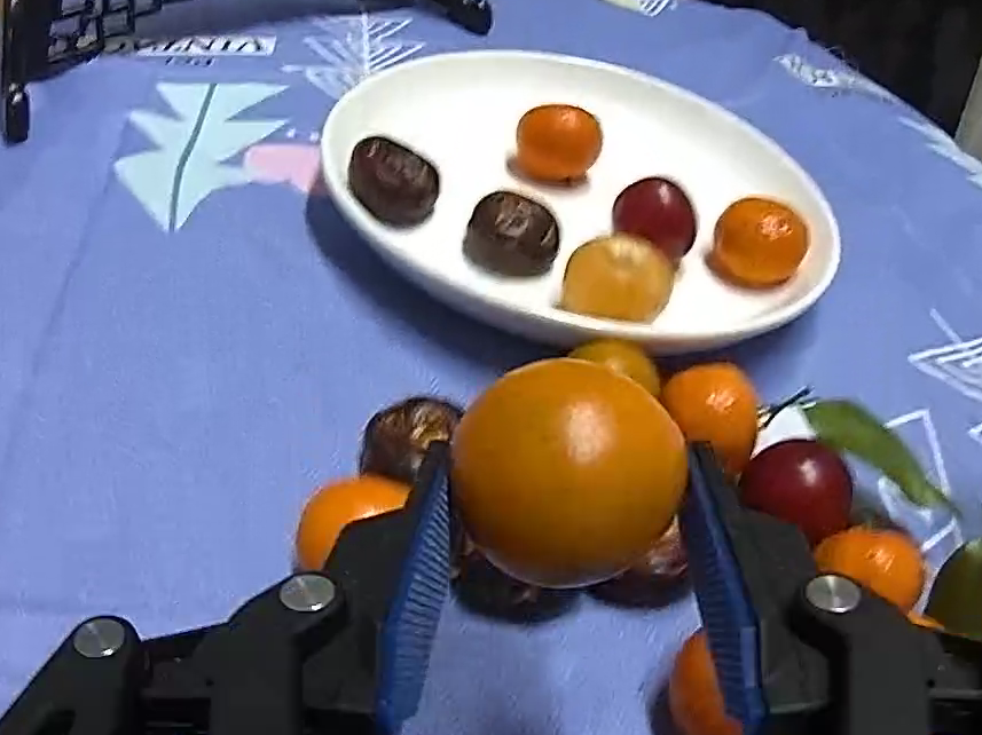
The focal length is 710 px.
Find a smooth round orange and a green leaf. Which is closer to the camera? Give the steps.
Smooth round orange: at (567, 466), depth ≈ 9.8 cm
Green leaf: at (841, 425), depth ≈ 22.2 cm
Depths: 9.8 < 22.2
Answer: smooth round orange
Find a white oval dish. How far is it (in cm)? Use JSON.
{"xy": [460, 104], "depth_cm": 39.8}
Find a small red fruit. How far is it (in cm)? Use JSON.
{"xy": [796, 482], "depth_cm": 21.0}
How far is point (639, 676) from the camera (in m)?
0.18
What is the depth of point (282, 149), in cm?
35.3
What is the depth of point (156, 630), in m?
0.15
